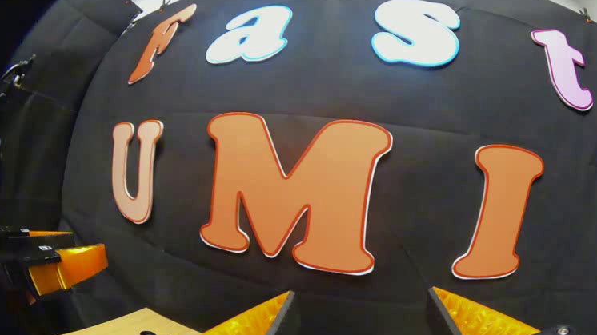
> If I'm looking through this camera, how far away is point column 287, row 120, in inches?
It's 17.6 inches away.
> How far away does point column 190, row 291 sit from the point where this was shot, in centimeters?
53.1 centimeters.
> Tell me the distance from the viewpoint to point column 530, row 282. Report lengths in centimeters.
31.5 centimeters.
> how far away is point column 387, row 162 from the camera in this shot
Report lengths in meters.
Estimated at 0.399 meters.
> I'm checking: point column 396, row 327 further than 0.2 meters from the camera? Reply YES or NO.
YES
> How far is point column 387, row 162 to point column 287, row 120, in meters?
roughly 0.192 meters
